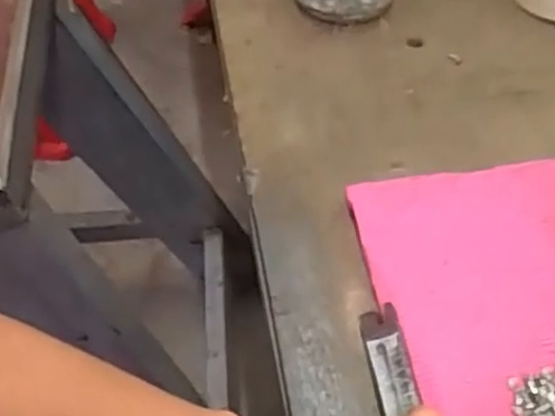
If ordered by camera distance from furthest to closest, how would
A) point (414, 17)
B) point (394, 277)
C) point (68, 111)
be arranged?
point (68, 111) → point (414, 17) → point (394, 277)

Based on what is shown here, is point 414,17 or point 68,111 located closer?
point 414,17

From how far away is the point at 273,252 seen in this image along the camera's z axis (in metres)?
0.446

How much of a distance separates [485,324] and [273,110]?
8.43 inches

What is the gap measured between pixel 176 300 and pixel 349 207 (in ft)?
2.816

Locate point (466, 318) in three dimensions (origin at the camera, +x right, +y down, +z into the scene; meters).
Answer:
(0.105, 0.062, 0.400)

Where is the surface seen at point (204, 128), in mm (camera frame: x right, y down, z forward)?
(-133, -151, 1491)

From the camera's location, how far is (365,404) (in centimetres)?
38.3

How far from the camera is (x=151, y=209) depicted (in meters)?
1.021

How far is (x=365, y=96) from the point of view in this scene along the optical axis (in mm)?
516

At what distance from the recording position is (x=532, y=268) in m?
0.416

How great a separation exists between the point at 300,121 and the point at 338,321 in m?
0.157

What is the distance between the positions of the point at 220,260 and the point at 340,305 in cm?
67.3

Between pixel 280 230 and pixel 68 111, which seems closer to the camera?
pixel 280 230

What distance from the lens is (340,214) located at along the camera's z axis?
45.7 centimetres

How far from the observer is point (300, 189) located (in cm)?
47.3

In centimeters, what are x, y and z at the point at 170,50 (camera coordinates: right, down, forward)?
(-19.8, -30.2, 152.2)

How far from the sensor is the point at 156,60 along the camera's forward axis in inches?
59.57

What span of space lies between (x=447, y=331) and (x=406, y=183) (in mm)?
101

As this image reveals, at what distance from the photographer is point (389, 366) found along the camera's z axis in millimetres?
380

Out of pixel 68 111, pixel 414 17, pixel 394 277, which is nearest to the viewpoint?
pixel 394 277

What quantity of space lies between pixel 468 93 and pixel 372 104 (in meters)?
0.070

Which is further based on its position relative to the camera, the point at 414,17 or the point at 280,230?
the point at 414,17
